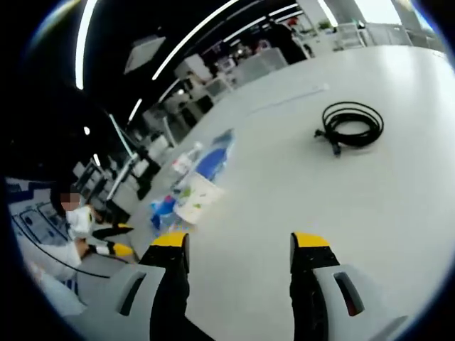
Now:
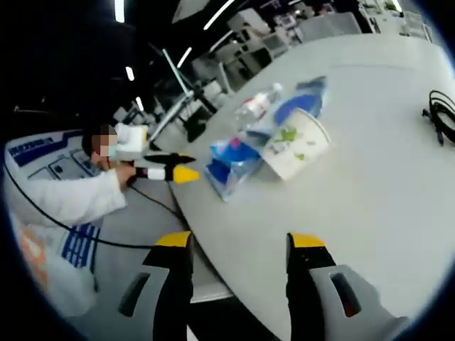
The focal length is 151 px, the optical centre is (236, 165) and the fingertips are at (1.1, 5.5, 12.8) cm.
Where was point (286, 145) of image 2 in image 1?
[185, 199]
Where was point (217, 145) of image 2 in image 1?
[155, 203]
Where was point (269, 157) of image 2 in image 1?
[176, 210]
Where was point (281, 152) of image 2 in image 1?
[183, 205]
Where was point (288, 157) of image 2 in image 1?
[189, 208]
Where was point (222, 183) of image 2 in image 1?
[159, 232]
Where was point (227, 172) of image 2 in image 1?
[159, 223]
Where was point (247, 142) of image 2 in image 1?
[176, 197]
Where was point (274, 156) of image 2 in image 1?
[179, 209]
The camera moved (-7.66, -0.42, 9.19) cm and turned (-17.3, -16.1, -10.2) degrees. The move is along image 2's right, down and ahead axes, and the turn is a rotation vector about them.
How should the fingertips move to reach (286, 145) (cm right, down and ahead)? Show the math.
In image 1: (185, 199)
Lens distortion: too large to triangulate
Estimated depth ≈ 17.3 cm
Right of the camera ≈ 6.0 cm
Down from the camera ≈ -2.4 cm
From the fingertips = (right, down, depth) − fingertips = (6.0, -2.4, 17.3) − (1.1, 5.5, 12.8) = (4.9, -7.9, 4.5) cm
If I closed now, would that point be between the fingertips? no
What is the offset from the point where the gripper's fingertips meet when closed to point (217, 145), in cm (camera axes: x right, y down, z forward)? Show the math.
In image 1: (155, 203)
Lens distortion: too large to triangulate
Estimated depth ≈ 34.6 cm
Right of the camera = (x − centre x) × depth / focal length = (217 − 236) × 34.6 / 151 = -4.4 cm
Down from the camera = (y − centre y) × depth / focal length = (145 − 165) × 34.6 / 151 = -4.6 cm
From the fingertips = (right, down, depth) − fingertips = (-4.4, -4.6, 34.6) − (1.1, 5.5, 12.8) = (-5.5, -10.1, 21.8) cm
If I closed now, would that point be between the fingertips? no
